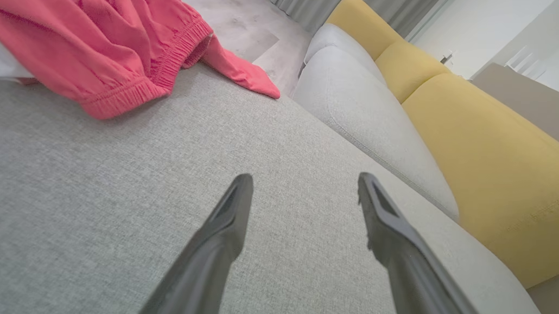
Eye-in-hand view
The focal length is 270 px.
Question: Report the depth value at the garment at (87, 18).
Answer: Around 18.1 cm.

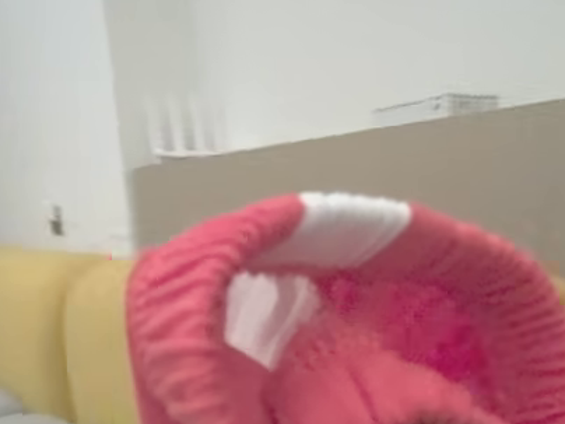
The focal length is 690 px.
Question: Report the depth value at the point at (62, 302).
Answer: Around 159.2 cm.

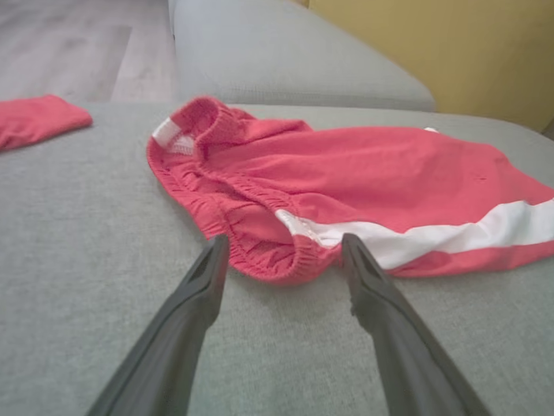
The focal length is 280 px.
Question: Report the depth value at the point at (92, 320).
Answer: Around 13.6 cm.

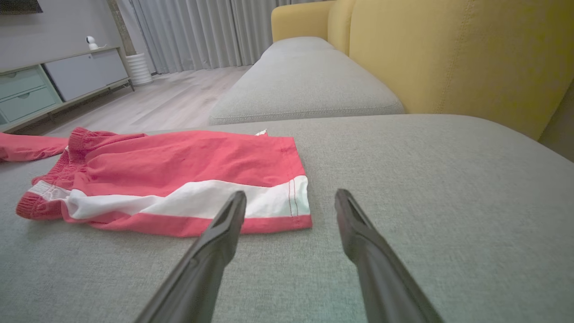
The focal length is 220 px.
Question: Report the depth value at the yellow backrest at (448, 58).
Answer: Around 45.6 cm.

